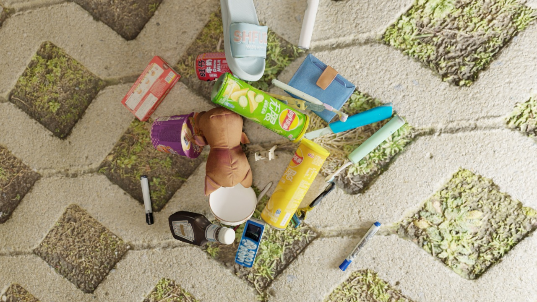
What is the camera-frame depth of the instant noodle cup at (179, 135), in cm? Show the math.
Opposite edges: (153, 145), (202, 146)
Actual size across the view ≈ 11.8 cm
Size in the image = √((202 - 153)² + (146 - 145)²) = 49 px
Focal length ≈ 380 px
Distance = focal length × actual size / size in the image = 380 × 11.8 / 49 = 91.5 cm
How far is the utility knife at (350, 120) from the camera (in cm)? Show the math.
Opposite edges: (304, 137), (392, 109)
Actual size across the view ≈ 20.9 cm
Size in the image = √((392 - 304)² + (137 - 109)²) = 92 px
Distance = focal length × actual size / size in the image = 380 × 20.9 / 92 = 86.3 cm
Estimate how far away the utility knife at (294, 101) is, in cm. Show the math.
Opposite edges: (266, 93), (324, 106)
Actual size across the view ≈ 13.6 cm
Size in the image = √((324 - 266)² + (106 - 93)²) = 59 px
Distance = focal length × actual size / size in the image = 380 × 13.6 / 59 = 87.6 cm
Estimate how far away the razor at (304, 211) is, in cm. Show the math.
Opposite edges: (332, 181), (292, 224)
Actual size across the view ≈ 13.9 cm
Size in the image = √((332 - 292)² + (224 - 181)²) = 59 px
Distance = focal length × actual size / size in the image = 380 × 13.9 / 59 = 89.5 cm
